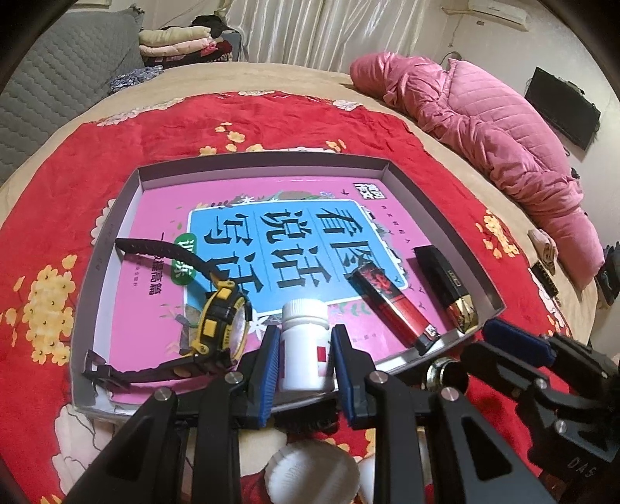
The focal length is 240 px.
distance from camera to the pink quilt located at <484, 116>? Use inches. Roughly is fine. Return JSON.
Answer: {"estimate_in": 21}
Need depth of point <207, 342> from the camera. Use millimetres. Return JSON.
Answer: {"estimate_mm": 94}
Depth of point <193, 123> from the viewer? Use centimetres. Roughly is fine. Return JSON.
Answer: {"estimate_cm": 29}
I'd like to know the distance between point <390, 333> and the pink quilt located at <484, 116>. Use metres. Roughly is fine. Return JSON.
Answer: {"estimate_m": 0.89}
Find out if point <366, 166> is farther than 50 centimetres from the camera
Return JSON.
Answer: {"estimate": false}
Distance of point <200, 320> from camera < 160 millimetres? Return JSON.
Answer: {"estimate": true}
